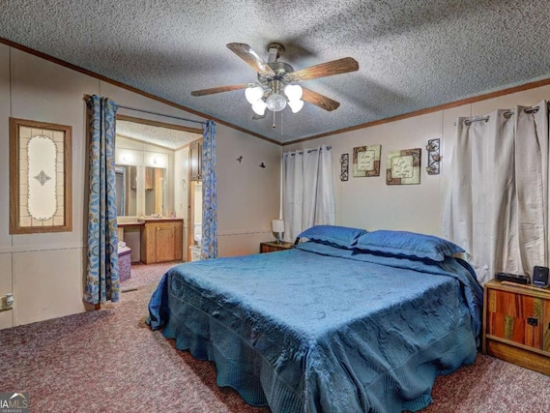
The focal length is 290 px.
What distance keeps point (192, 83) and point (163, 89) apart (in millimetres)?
470

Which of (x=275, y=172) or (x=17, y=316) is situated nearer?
(x=17, y=316)

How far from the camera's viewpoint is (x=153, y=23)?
2.29m

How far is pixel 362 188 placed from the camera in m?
3.81

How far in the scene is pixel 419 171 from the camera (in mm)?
3246

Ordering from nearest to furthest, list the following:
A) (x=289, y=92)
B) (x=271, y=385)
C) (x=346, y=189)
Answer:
1. (x=271, y=385)
2. (x=289, y=92)
3. (x=346, y=189)

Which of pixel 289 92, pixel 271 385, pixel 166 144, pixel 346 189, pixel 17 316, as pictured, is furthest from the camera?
pixel 166 144

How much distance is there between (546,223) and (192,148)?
193 inches

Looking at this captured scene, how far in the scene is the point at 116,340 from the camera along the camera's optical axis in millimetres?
2546

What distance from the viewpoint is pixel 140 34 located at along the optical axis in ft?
7.98

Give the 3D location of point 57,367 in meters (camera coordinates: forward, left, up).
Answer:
(2.13, 1.60, -1.18)

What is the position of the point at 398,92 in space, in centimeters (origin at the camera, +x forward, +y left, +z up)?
(289, -123, 114)

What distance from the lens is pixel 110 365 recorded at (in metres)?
2.17

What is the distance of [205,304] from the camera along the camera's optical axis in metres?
2.13

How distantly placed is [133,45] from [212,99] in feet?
3.67

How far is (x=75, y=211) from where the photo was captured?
10.4 feet

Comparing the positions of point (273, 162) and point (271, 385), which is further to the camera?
point (273, 162)

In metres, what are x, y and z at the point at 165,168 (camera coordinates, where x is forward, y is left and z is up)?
(6.42, 2.42, 0.83)

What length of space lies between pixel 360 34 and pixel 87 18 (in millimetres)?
2131

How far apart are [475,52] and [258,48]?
1.67 m

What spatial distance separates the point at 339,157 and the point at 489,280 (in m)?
2.28

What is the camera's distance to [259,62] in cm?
198

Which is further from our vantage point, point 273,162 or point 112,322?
point 273,162
